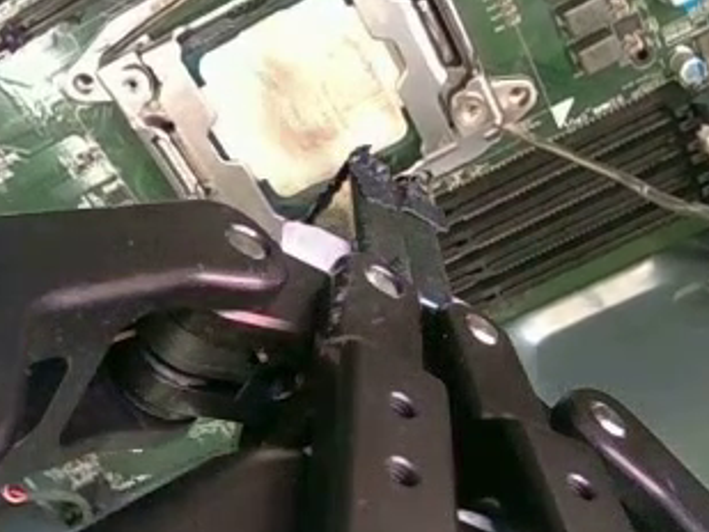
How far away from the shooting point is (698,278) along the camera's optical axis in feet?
0.830

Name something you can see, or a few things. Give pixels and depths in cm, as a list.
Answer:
- thin metal locking lever (616, 170): 24.4 cm

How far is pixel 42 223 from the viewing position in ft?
0.305

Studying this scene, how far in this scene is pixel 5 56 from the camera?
21.7 centimetres

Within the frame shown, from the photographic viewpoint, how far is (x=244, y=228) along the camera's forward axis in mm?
114

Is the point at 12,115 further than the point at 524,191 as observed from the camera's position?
No

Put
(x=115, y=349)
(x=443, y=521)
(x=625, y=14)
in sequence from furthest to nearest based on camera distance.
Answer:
(x=625, y=14)
(x=115, y=349)
(x=443, y=521)

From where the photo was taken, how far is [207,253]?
0.348 feet

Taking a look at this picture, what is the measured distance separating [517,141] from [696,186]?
49mm

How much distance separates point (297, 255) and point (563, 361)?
0.144 metres

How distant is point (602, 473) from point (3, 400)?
6.2cm

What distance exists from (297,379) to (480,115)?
0.435 feet

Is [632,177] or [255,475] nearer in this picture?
[255,475]

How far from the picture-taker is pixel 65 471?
0.280 metres

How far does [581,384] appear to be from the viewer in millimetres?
242

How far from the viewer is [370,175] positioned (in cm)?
16.5

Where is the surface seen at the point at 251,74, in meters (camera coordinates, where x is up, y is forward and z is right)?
(0.046, 0.218, -0.025)

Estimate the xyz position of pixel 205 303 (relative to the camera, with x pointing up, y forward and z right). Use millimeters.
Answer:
(-4, 106, -18)
